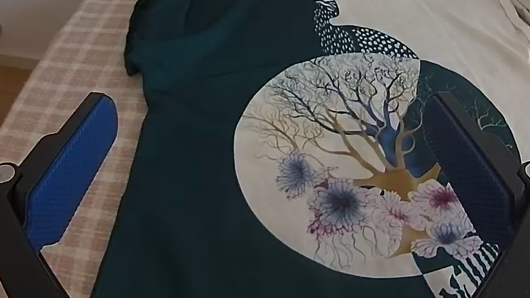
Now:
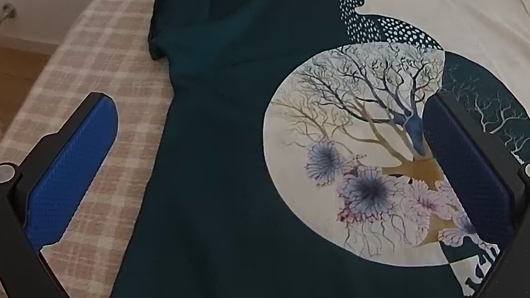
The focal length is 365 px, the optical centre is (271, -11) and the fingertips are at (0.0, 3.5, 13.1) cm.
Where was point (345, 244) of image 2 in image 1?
[316, 256]
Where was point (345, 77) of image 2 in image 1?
[317, 89]
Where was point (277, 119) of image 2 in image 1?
[249, 132]
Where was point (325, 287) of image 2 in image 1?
out of view
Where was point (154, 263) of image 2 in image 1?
[128, 273]
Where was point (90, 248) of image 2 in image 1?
[68, 259]
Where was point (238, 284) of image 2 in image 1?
[210, 294]
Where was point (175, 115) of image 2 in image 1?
[149, 130]
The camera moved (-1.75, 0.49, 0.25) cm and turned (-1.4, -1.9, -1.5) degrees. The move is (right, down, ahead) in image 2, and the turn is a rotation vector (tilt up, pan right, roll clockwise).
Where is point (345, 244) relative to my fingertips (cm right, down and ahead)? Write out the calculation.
In image 1: (316, 256)
Lens distortion: too large to triangulate
Depth by eye: about 19.6 cm
Right of the camera: about 5.0 cm
Down from the camera: about 17.0 cm
Offset = (right, down, depth) - fingertips = (5.0, 17.0, 19.6) - (0.0, 3.5, 13.1) = (5.0, 13.5, 6.5) cm
Would the fingertips close on that exact spot? no
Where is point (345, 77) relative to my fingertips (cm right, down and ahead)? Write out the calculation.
In image 1: (317, 89)
Lens distortion: small
Without the rotation = (317, 89) rotated by (1.4, 1.9, 1.5) degrees = (326, 81)
Disparity in x = 326 - 345 = -19 px
Pixels from centre = 326 - 271 = 55 px
Depth = (focal length * move right - pixels from centre * move ahead) / disparity = (365 * (-1.75) - 55 * 0.25) / (-19) = (-638.75 - 13.75) / (-19) = -652.5 / (-19) = 34.3 cm
Right of the camera: about 7.2 cm
Down from the camera: about 8.6 cm
Offset = (right, down, depth) - fingertips = (7.2, 8.6, 34.3) - (0.0, 3.5, 13.1) = (7.2, 5.1, 21.2) cm
Would the fingertips close on that exact spot? no
